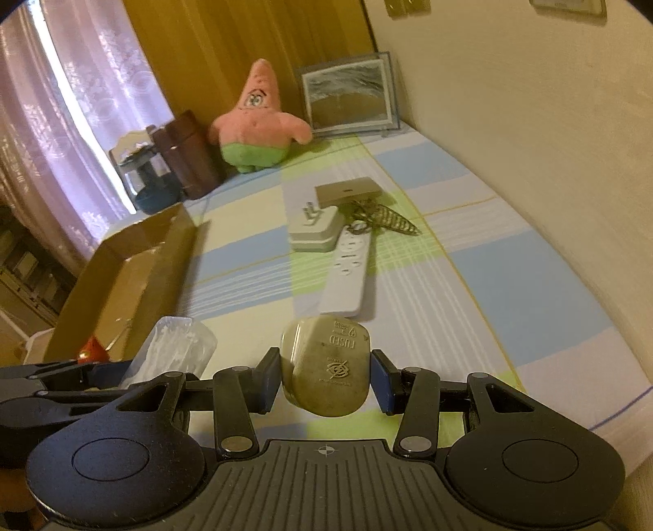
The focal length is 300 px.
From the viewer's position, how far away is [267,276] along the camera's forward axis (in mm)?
370

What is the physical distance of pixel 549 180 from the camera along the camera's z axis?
23.9 centimetres

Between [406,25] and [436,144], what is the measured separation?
0.763 ft

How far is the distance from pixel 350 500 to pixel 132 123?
1.766m

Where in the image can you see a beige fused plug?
(327, 368)

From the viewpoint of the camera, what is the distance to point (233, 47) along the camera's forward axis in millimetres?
502

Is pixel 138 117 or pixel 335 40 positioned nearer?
pixel 335 40

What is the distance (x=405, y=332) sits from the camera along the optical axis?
0.261 metres

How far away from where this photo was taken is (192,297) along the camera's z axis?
1.278ft

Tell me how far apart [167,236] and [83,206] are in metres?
1.661

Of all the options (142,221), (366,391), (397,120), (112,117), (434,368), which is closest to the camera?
(366,391)

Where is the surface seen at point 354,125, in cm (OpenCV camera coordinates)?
(6.2, -33.3, 58.9)

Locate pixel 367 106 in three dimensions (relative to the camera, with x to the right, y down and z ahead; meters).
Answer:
(0.086, -0.362, 0.552)

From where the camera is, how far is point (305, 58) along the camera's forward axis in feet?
1.802

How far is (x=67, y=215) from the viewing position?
1407 mm

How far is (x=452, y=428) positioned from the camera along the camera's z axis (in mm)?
181

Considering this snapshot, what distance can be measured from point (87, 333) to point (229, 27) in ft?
2.213

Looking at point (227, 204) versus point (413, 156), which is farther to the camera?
point (227, 204)
